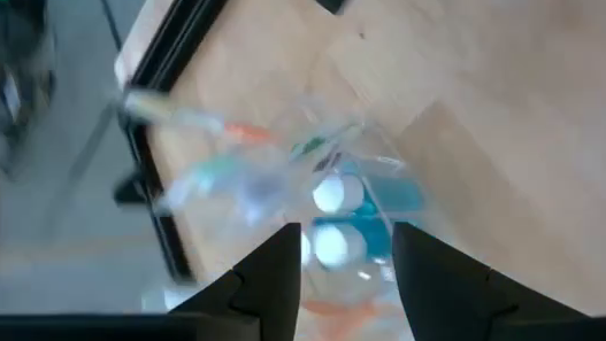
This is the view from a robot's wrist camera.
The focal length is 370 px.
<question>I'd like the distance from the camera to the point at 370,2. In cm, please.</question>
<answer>Approximately 31.1 cm.</answer>
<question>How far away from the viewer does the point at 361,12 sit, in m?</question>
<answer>Its depth is about 0.317 m.</answer>
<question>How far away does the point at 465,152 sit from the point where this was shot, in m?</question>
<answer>About 0.254 m from the camera.</answer>
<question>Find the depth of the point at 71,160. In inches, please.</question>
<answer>Close to 120.3 in.</answer>
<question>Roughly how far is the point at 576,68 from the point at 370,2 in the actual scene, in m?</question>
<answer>Roughly 0.164 m.</answer>
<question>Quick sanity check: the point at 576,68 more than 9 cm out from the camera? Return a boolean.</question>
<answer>true</answer>
